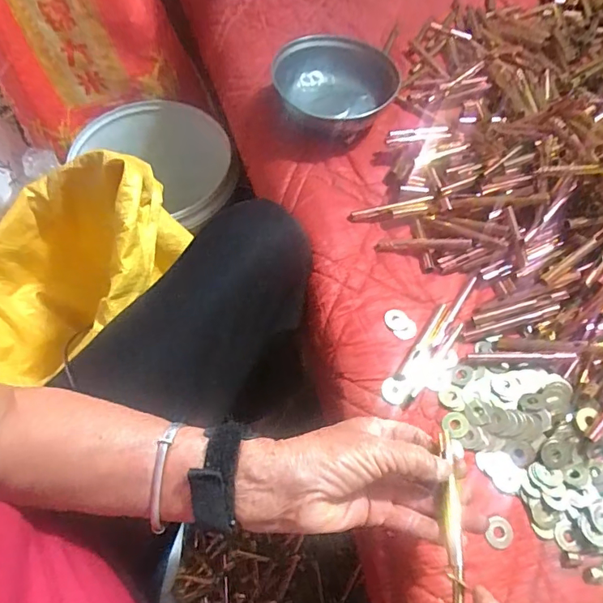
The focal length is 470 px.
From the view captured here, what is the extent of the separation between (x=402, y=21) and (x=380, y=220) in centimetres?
35.4

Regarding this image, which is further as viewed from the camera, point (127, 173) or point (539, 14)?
point (539, 14)

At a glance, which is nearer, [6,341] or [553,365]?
[553,365]

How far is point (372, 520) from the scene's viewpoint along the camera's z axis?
31.3 centimetres

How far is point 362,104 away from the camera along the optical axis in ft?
1.868

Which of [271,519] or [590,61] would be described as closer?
[271,519]

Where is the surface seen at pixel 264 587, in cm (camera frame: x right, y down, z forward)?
(-5.0, 39.0, 63.0)

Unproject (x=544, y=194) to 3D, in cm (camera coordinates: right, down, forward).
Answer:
(23.3, -10.2, 45.4)

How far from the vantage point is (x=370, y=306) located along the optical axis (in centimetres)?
44.5

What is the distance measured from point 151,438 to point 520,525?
0.285m

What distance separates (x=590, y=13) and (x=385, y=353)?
0.614 m

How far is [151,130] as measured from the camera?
2.968ft

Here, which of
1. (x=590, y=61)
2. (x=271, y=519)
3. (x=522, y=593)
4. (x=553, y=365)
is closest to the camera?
(x=271, y=519)

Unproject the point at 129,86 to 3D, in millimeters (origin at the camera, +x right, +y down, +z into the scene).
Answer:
(-299, -373, 833)

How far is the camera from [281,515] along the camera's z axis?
0.290 meters

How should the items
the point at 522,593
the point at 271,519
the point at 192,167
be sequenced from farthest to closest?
the point at 192,167, the point at 522,593, the point at 271,519

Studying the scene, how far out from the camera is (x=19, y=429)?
29.7 cm

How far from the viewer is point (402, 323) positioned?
1.433 feet

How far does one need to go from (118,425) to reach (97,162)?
0.351 meters

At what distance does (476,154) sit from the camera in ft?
1.620

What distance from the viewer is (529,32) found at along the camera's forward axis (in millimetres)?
643

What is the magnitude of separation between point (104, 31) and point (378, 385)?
0.714 m

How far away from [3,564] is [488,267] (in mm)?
438
